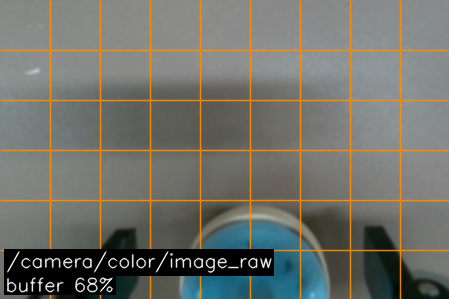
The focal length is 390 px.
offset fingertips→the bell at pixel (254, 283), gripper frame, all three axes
right by 3 mm, down by 5 mm, back by 27 mm

